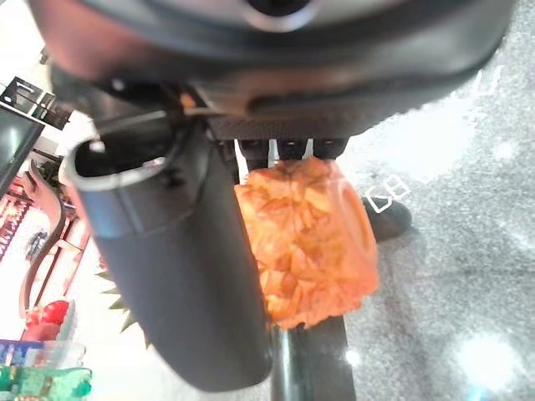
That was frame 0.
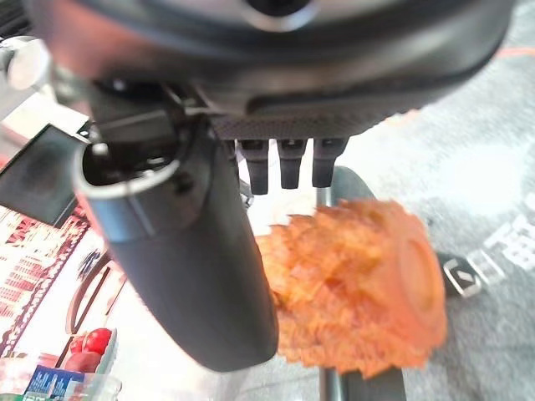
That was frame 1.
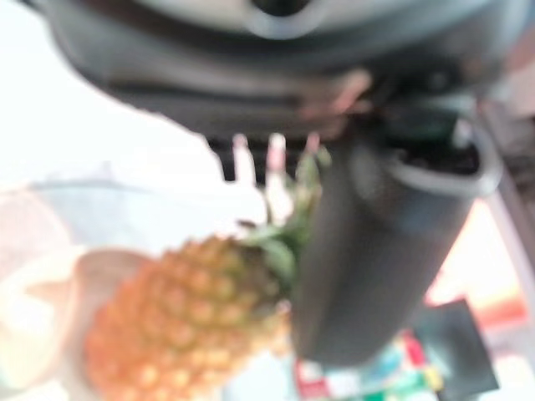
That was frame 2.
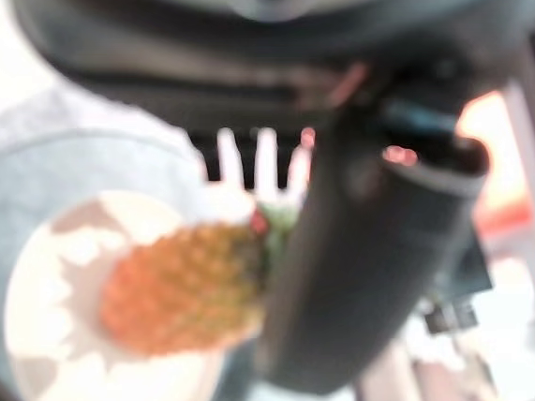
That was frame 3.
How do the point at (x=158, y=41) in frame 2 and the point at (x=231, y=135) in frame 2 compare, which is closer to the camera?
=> The point at (x=158, y=41) in frame 2
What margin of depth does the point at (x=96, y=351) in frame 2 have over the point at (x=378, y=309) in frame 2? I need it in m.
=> 0.032 m
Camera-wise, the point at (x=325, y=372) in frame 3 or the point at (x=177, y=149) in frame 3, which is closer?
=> The point at (x=325, y=372) in frame 3
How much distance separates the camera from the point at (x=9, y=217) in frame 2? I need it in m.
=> 0.120 m
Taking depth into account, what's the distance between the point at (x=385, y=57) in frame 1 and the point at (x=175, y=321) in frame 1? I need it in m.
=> 0.073 m
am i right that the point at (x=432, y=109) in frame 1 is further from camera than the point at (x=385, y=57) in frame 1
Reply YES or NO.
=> YES
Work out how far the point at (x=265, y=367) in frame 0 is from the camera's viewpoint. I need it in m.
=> 0.083 m
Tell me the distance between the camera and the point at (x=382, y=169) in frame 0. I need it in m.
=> 0.508 m
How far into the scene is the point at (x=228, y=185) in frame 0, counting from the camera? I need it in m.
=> 0.061 m
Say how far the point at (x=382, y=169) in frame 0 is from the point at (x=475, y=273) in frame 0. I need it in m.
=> 0.237 m
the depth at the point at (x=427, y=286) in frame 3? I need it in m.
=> 0.059 m
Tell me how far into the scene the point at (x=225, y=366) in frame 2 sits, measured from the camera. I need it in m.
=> 0.115 m
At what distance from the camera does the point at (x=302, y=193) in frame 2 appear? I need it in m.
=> 0.132 m
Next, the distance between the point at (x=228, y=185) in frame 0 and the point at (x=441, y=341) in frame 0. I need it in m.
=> 0.442 m
